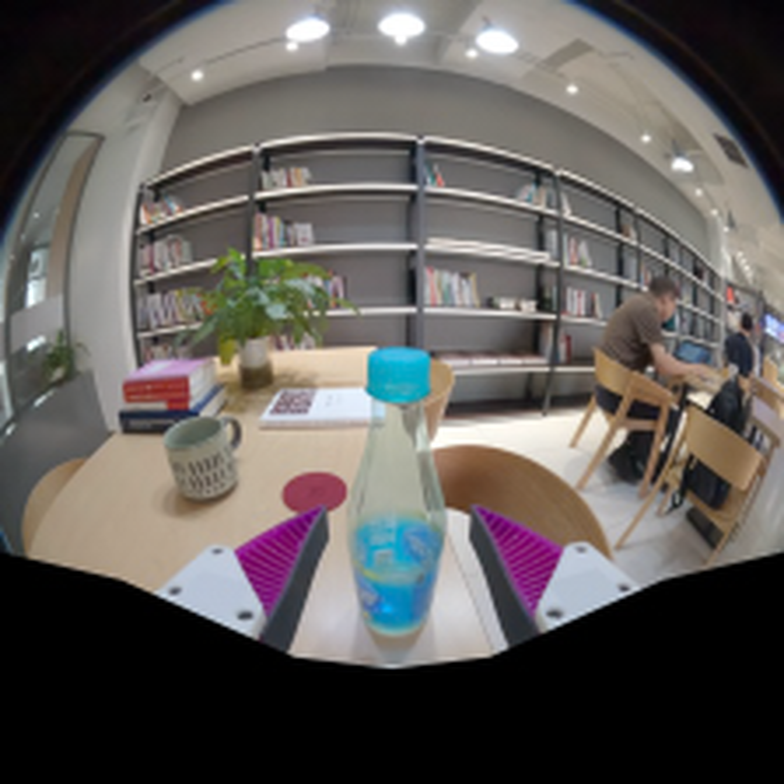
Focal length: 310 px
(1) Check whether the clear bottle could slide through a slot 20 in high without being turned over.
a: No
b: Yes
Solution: b: Yes
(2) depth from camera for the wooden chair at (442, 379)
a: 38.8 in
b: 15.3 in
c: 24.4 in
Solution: a: 38.8 in
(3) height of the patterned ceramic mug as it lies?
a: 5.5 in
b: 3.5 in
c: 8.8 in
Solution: b: 3.5 in
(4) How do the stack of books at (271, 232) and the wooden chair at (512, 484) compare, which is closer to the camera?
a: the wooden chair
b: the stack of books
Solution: a: the wooden chair
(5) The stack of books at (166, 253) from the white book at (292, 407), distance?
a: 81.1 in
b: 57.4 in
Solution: a: 81.1 in
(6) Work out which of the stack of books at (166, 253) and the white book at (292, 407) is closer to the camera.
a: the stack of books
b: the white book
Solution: b: the white book
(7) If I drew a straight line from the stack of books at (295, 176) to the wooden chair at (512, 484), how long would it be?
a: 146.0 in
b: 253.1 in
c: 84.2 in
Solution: c: 84.2 in
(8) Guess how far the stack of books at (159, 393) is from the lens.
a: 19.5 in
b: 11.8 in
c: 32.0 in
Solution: a: 19.5 in
